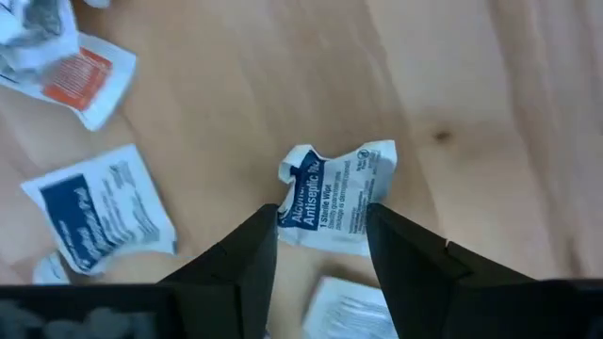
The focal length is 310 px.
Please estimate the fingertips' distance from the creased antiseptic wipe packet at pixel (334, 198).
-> 0.009 m
